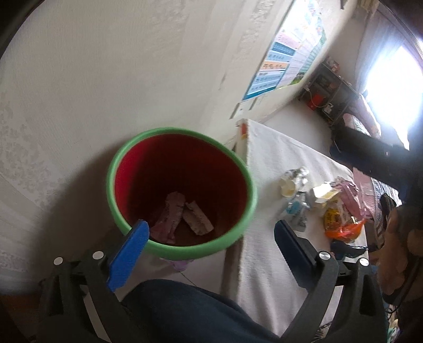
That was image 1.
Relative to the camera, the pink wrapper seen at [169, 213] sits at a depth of 405 mm.
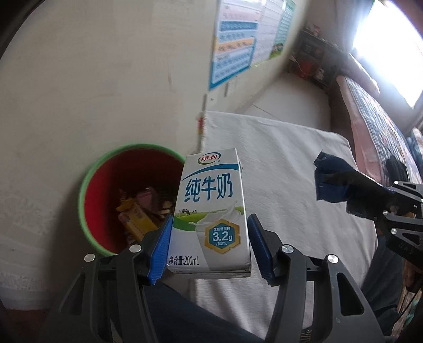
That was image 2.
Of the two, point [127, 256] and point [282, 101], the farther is point [282, 101].
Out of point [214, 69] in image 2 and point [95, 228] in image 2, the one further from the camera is point [214, 69] in image 2.
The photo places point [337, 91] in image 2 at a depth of 1239 mm.
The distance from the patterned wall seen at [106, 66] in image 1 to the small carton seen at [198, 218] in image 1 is 402 mm.
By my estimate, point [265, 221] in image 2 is 285 mm from the camera.
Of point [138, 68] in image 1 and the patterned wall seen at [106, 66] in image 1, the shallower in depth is the patterned wall seen at [106, 66] in image 1.
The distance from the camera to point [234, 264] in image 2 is 80 mm.
